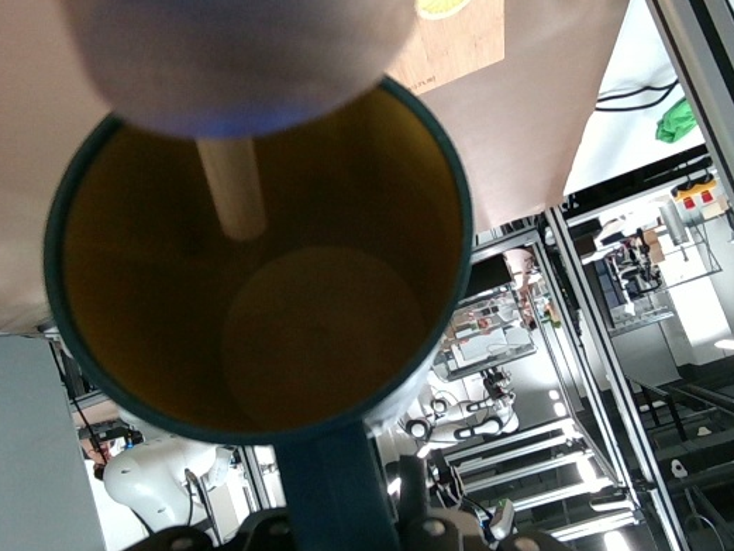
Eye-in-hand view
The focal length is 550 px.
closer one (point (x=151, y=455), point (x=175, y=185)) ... Point (x=175, y=185)
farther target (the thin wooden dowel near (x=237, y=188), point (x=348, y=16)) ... The thin wooden dowel near (x=237, y=188)
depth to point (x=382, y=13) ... 0.101 m
